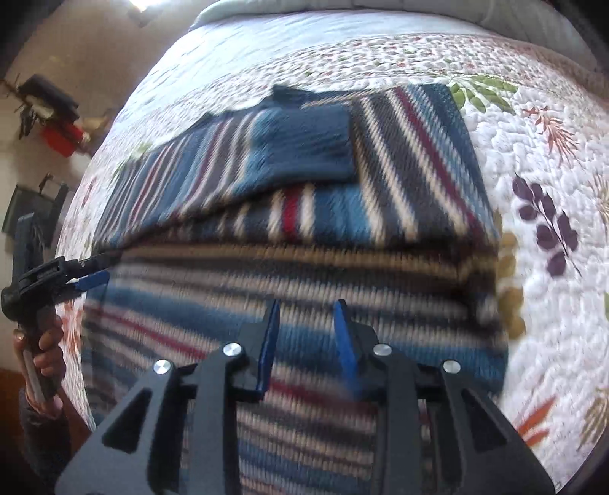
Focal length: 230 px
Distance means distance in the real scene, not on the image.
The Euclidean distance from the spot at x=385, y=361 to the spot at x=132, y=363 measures 26.4 cm.
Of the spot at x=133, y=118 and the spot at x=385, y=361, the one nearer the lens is the spot at x=385, y=361.
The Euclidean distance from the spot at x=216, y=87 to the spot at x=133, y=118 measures 40.6 cm.
